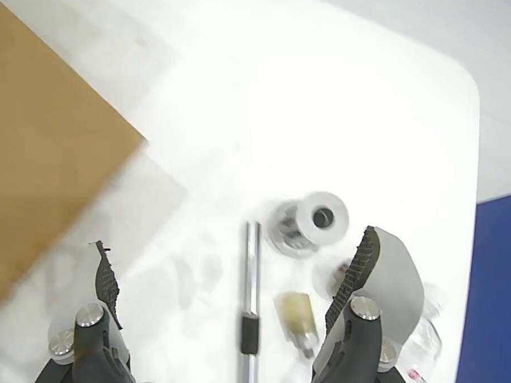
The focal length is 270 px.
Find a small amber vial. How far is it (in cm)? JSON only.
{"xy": [295, 314], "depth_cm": 24.9}
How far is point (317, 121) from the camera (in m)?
0.31
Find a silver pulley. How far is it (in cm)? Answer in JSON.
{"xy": [310, 222], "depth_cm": 22.0}
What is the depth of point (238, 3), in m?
0.31
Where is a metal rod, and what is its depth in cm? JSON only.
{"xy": [251, 275], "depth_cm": 26.7}
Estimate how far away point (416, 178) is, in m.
0.31
